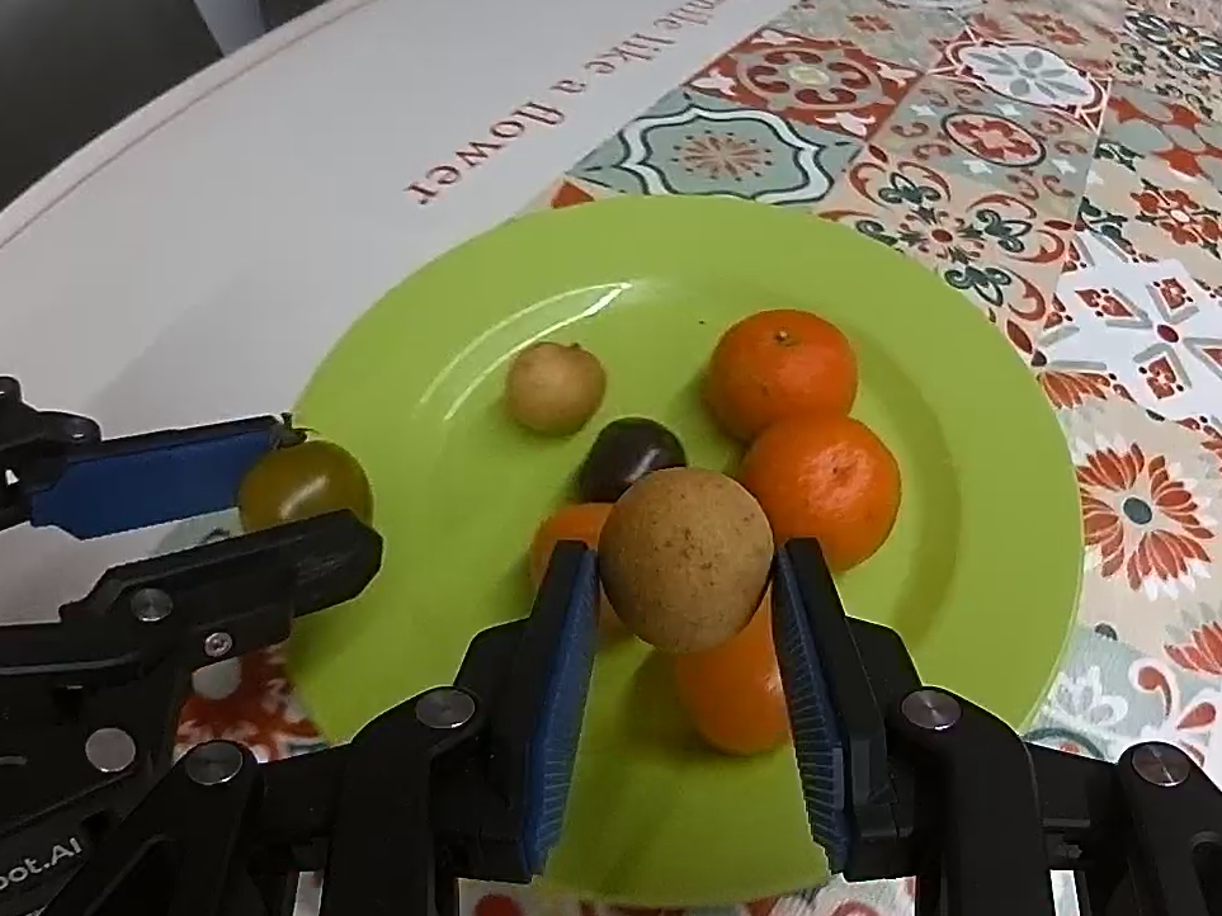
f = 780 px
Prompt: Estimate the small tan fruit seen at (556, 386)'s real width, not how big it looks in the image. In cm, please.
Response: About 3 centimetres, judging by the image.

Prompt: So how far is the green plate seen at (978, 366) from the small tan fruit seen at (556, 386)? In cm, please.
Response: Around 12 centimetres.

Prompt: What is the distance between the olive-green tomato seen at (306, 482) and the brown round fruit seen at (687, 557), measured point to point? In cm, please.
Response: Roughly 8 centimetres in a straight line.

